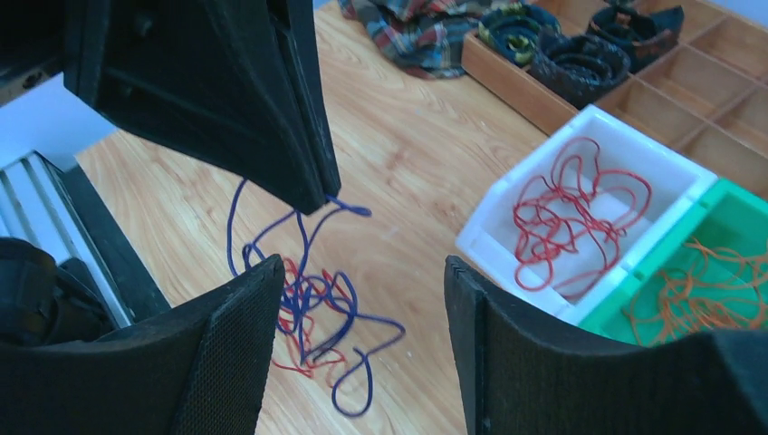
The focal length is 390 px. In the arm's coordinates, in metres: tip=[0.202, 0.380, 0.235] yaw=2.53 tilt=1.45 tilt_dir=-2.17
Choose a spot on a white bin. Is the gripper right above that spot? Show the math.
White bin: at (507, 267)
Where the gripper would land: (397, 380)
Gap right in the picture: about 0.099 m
Gap up in the picture: about 0.080 m
Picture right, in the arm's axes = (cos(yaw), sin(yaw)) = (cos(2.53), sin(2.53)) = (-0.819, 0.574)
Picture up, in the arm's axes = (-sin(yaw), cos(yaw)) = (-0.574, -0.819)
Move = gap right * picture right + gap up * picture up = 0.099 * (-0.819, 0.574) + 0.080 * (-0.574, -0.819) = (-0.127, -0.009) m
Target = tip + move = (0.202, 0.380) + (-0.127, -0.009) = (0.075, 0.371) m
Distance to move = sqrt((-0.127)^2 + (-0.009)^2) = 0.127 m
Lined up (within 0.02 m)? 0.127 >= 0.02, so no
